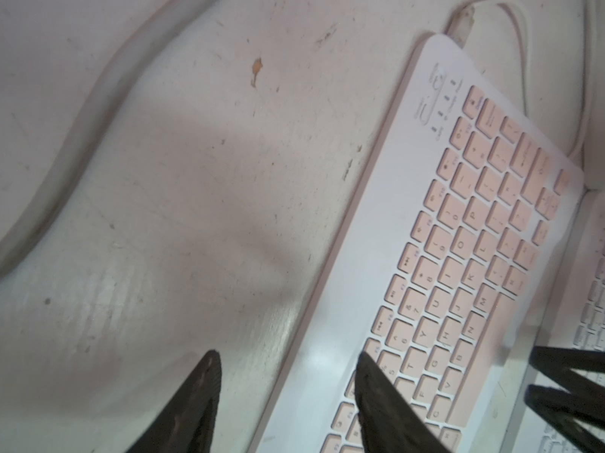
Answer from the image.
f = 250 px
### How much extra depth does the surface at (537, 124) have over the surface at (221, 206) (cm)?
6.6 centimetres

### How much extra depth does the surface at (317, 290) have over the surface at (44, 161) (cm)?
4.2 centimetres

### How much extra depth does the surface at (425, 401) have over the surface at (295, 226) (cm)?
4.3 centimetres

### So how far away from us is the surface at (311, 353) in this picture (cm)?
12.2 centimetres

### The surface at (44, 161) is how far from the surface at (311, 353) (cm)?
12.5 centimetres

